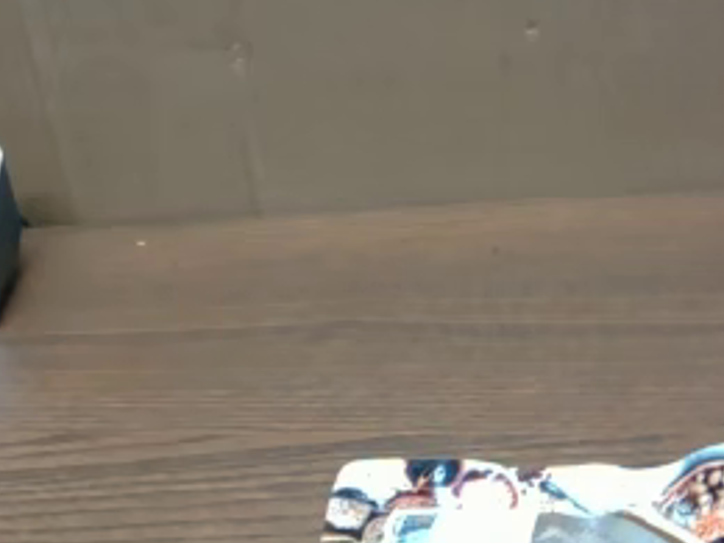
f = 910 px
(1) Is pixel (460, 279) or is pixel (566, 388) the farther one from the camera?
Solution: Pixel (460, 279).
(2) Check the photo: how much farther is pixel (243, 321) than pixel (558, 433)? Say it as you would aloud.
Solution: Eleven centimetres.
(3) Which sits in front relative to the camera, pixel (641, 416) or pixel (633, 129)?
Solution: Pixel (641, 416).
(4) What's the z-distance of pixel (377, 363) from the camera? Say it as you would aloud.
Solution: Forty-seven centimetres.
